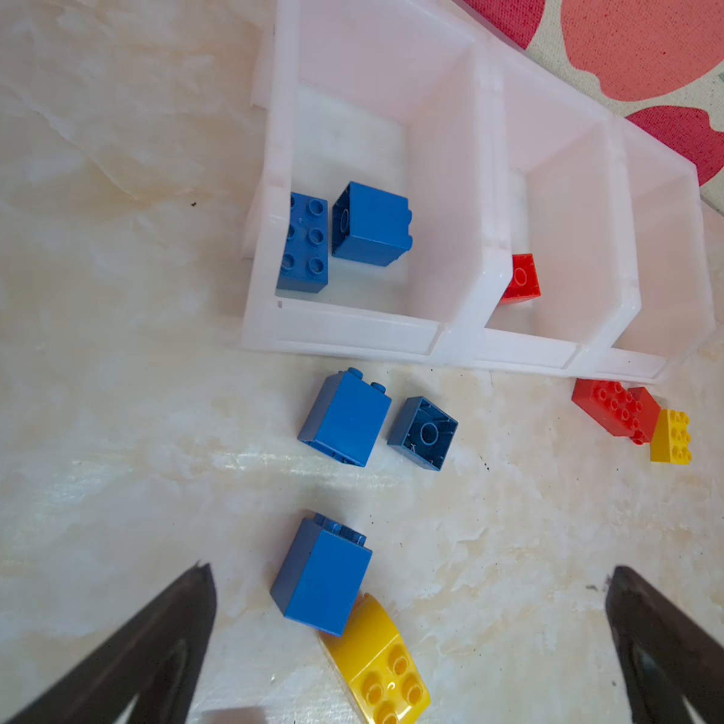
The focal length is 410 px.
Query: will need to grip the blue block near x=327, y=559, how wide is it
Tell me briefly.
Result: I'd put it at 0.041 m.
